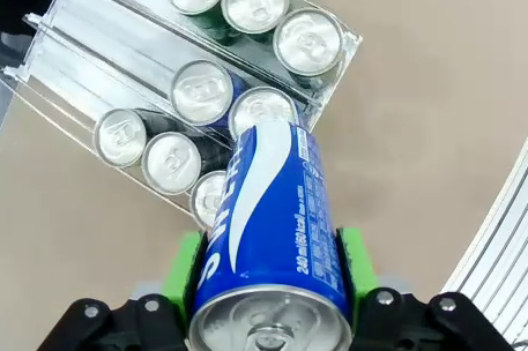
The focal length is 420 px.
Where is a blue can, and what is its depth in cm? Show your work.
Location: (206, 88)
Edges: (190, 122), (218, 65)
Apparent size = sqrt((218 - 190)**2 + (122 - 65)**2) = 64 px
Real size ~ 4.9 cm
Depth = focal length * real size / apparent size = 420 * 4.9 / 64 = 32.2 cm
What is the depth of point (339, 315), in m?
0.105
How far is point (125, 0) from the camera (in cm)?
47.6
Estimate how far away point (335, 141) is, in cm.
44.1
